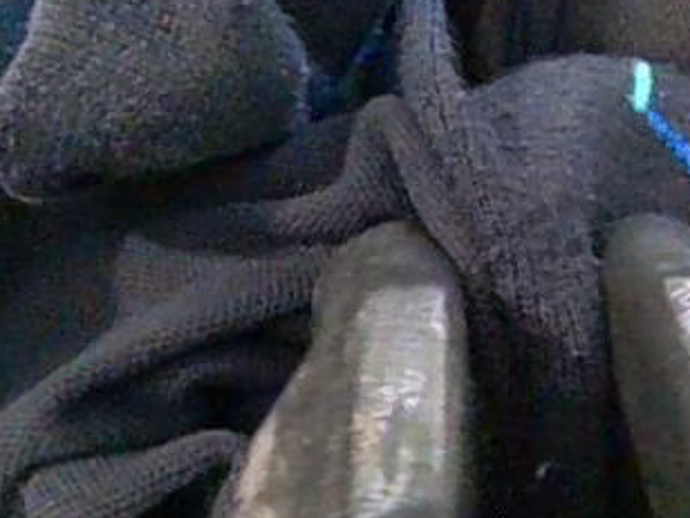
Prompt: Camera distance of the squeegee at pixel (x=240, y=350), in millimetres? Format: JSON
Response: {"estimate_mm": null}

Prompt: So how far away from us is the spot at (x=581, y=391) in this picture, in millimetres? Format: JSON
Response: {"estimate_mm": 80}

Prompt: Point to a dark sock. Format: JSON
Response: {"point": [608, 180]}

